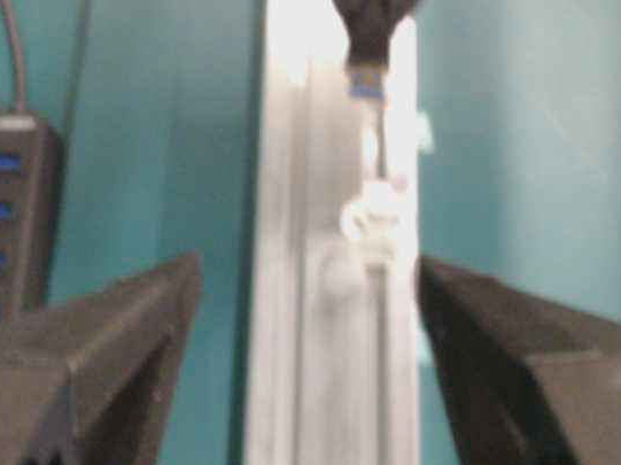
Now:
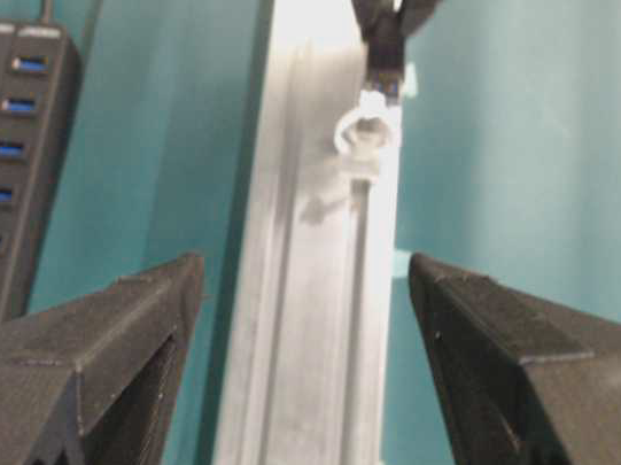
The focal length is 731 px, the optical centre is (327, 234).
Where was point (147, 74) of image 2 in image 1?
[135, 152]
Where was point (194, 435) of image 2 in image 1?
out of view
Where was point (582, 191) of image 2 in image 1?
out of view
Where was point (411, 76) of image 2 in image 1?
[425, 130]
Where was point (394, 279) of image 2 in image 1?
[421, 366]
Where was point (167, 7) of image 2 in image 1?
[151, 73]
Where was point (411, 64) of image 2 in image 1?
[424, 116]
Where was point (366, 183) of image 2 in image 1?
[382, 269]
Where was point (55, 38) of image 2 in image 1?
[31, 126]
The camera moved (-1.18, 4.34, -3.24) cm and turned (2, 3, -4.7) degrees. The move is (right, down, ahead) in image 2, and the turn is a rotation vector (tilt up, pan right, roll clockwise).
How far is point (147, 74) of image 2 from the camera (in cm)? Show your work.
Match in image 1: (135, 152)
Lens distortion: small
Corrected for the turn = (135, 152) rotated by (-2, -3, 4.7) degrees = (101, 159)
Parallax in y = 159 - 74 = 85 px
Pixels from centre = 159 - 234 = -75 px
Depth = (focal length * move down - pixels from centre * move ahead) / parallax = (731 * 4.34 - (-75) * (-3.24)) / 85 = (3172.54 - 243) / 85 = 2929.54 / 85 = 34.5 cm
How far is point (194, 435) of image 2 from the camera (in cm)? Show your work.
Match in image 1: out of view, so can't triangulate
Depth by eye ≈ 28.7 cm
